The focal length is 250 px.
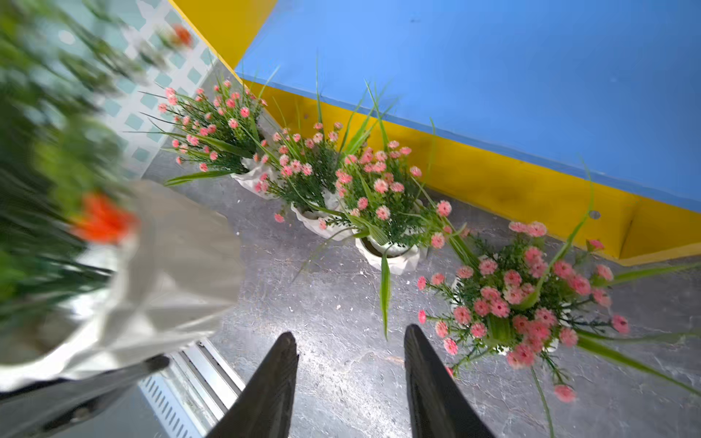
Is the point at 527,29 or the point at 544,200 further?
the point at 544,200

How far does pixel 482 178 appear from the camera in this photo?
0.324 meters

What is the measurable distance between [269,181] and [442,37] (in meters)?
0.223

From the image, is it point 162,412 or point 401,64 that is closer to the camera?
point 401,64

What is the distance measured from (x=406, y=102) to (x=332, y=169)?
10.0cm

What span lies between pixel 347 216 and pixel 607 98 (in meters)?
0.216

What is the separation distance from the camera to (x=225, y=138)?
326mm

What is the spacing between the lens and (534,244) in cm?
15.9

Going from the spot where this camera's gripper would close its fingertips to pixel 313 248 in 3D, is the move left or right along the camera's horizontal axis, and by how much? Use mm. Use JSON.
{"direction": "left", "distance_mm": 49}

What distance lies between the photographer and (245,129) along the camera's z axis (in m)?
0.305

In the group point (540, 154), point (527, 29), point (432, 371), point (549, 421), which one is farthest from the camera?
point (549, 421)

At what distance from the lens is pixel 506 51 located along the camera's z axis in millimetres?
222

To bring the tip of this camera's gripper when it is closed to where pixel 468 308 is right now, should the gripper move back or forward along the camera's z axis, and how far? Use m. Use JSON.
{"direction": "forward", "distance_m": 0.063}

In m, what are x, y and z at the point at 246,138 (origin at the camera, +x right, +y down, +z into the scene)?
(-0.126, -0.089, 0.316)

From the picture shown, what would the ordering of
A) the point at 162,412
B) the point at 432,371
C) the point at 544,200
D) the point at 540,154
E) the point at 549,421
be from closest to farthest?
the point at 432,371 → the point at 540,154 → the point at 549,421 → the point at 544,200 → the point at 162,412

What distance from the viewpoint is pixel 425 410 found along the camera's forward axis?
0.257ft

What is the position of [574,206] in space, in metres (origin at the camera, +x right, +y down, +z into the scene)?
(0.264, -0.005, 0.281)

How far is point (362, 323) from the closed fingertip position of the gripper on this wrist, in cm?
25.0

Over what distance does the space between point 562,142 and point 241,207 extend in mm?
448

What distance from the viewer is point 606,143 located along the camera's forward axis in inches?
6.94

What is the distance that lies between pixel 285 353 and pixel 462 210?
12.12 inches

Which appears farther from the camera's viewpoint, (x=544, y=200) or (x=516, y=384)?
(x=544, y=200)

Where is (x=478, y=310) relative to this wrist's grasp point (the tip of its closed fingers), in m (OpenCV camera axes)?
(0.087, 0.010, 0.066)

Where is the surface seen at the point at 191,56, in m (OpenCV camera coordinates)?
(-0.394, -0.375, 0.632)

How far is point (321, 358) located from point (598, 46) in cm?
41.2

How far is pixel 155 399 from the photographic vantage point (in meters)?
0.392

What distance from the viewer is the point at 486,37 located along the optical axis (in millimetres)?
233
